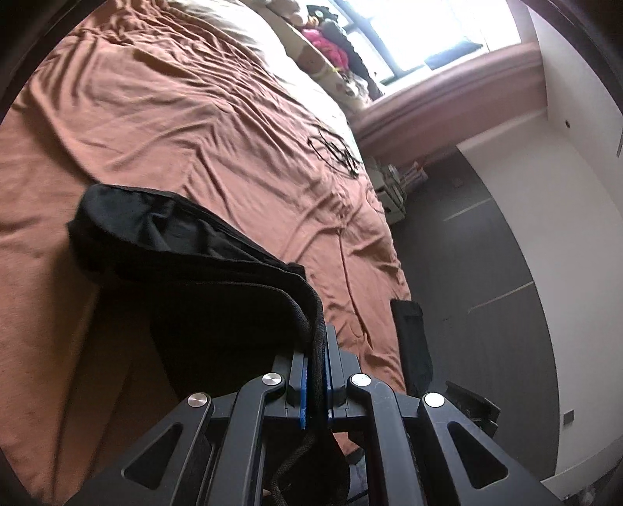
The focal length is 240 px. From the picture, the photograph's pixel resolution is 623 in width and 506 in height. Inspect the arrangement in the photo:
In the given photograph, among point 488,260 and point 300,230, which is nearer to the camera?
point 300,230

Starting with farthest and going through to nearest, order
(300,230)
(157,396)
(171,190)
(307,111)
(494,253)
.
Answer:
1. (494,253)
2. (307,111)
3. (300,230)
4. (171,190)
5. (157,396)

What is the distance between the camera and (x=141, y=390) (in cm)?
14.9

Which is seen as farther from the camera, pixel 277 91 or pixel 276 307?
pixel 277 91

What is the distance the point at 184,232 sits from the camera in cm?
24.0

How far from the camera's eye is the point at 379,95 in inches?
55.85

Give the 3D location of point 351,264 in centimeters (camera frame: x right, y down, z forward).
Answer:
(9.3, -1.3, 56.9)

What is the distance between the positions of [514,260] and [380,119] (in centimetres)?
132.9

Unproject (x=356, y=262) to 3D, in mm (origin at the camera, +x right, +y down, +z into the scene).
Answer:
(110, -19, 597)

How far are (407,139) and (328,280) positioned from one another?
1.627 meters

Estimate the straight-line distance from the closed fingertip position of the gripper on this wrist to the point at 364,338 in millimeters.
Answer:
381

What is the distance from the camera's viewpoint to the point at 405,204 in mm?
1840

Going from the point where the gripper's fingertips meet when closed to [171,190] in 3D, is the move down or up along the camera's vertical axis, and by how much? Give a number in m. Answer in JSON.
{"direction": "up", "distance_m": 0.132}

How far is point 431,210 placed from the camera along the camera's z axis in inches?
66.65

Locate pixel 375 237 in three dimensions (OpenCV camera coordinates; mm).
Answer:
(191, -98, 708)

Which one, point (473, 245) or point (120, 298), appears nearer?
point (120, 298)

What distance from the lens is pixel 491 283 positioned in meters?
1.278

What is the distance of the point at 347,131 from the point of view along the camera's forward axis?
43.92 inches

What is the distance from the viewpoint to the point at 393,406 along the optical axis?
62 mm

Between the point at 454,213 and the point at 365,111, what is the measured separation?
39.04 inches

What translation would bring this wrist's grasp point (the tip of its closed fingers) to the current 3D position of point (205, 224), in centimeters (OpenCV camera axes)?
(-12.5, -8.9, 12.7)

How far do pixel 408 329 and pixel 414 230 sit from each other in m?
1.292

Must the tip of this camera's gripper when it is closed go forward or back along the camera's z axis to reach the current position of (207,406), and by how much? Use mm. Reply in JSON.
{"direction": "back", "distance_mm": 70}

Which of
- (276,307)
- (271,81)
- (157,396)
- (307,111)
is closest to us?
(276,307)

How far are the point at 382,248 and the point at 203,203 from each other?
58.0 cm

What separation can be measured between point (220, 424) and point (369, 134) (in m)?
1.795

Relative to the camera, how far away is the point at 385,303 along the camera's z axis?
0.651 metres
